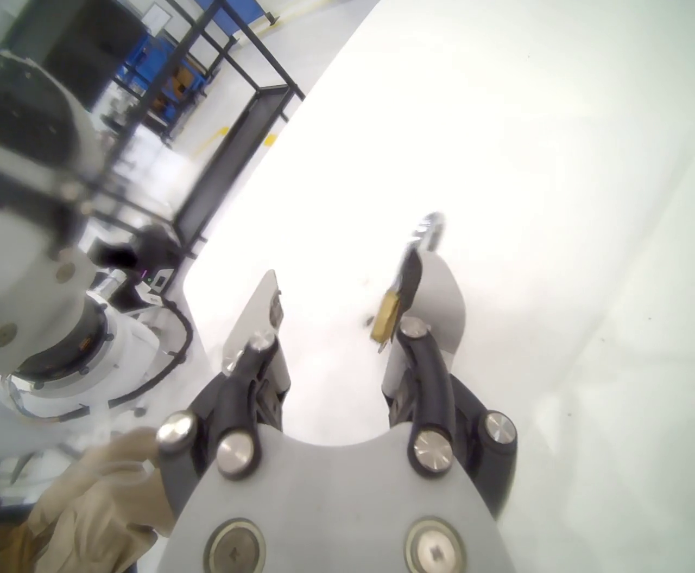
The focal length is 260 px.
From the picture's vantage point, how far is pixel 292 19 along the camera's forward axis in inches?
96.54

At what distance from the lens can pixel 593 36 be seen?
0.17 m

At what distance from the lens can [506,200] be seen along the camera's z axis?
0.17 metres

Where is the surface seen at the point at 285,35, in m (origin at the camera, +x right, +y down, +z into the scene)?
(-0.555, -2.259, 2.378)

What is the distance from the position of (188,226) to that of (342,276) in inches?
39.68

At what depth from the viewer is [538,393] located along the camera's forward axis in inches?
5.07

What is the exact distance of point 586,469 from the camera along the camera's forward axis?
0.355 ft

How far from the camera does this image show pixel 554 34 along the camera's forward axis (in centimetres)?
19.2

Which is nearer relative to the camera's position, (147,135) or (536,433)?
(536,433)

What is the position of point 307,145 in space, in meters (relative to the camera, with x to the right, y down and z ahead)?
(-0.050, -0.174, 0.352)

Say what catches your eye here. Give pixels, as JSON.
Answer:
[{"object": "small brass padlock", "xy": [387, 318]}]

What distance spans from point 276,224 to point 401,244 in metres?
0.18

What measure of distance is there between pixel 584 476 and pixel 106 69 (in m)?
3.92

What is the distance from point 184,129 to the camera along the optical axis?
9.340 feet

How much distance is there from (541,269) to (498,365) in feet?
0.20

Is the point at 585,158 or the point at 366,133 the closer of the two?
the point at 585,158

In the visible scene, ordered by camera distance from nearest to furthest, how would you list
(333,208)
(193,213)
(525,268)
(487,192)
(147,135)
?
(525,268) < (487,192) < (333,208) < (193,213) < (147,135)

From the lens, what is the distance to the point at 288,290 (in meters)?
0.27
